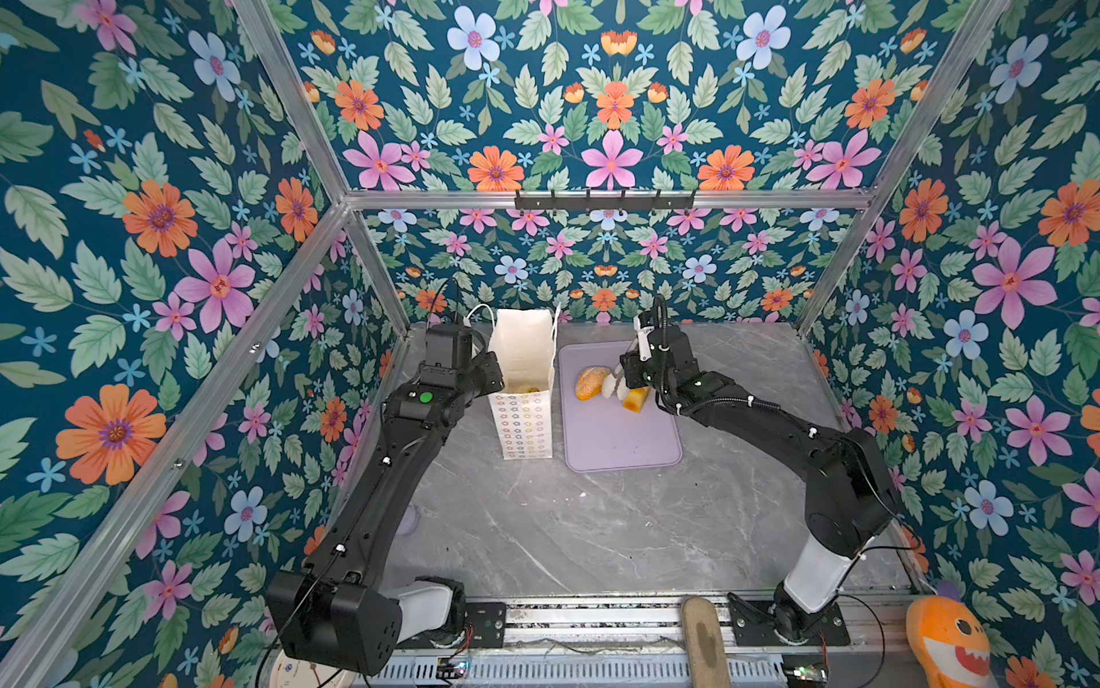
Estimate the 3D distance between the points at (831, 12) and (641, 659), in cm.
113.6
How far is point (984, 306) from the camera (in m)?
0.713
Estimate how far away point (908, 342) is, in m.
0.887
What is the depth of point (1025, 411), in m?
0.652
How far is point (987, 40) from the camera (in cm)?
70.3
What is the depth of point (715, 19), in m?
0.705
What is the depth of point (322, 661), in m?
0.418
